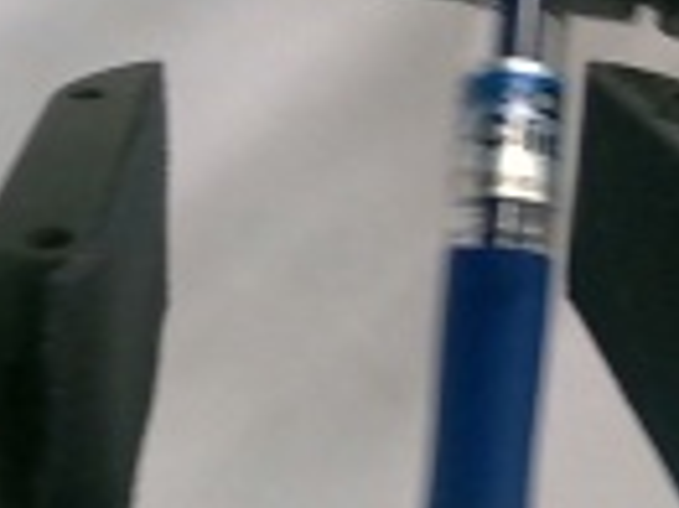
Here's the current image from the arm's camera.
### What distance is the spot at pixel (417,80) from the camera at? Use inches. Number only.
9

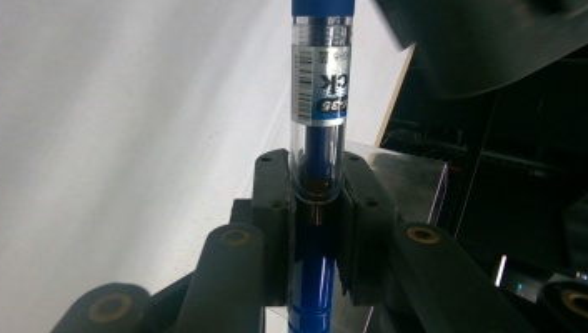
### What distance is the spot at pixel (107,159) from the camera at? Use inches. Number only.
5

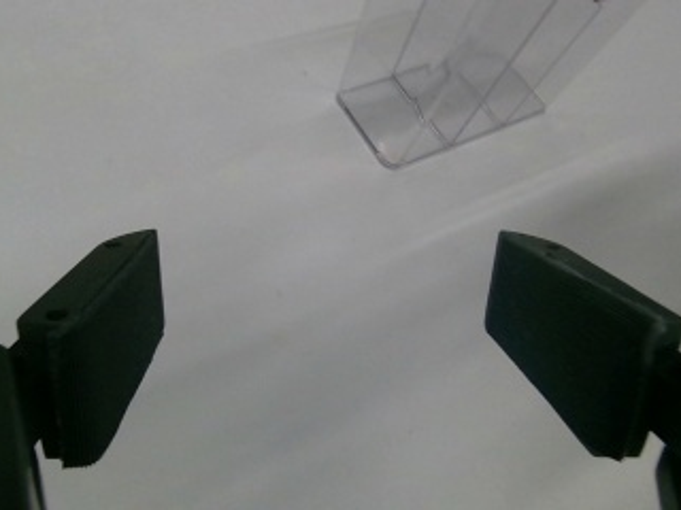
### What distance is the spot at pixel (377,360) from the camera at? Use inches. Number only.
8

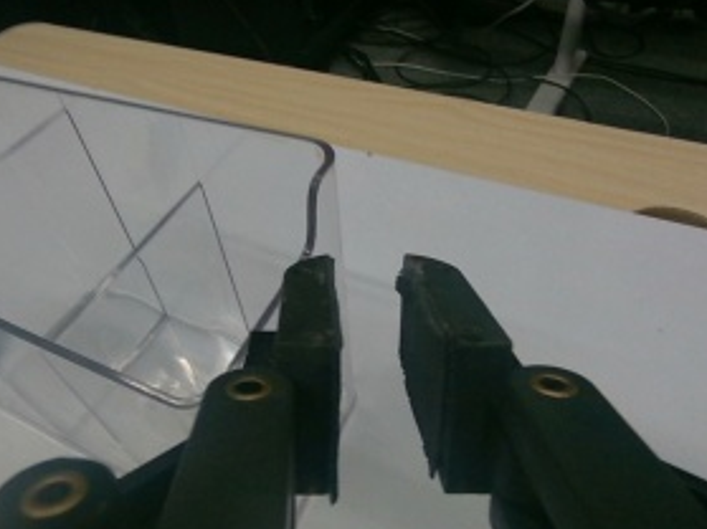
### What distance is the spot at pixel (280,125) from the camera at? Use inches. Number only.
13

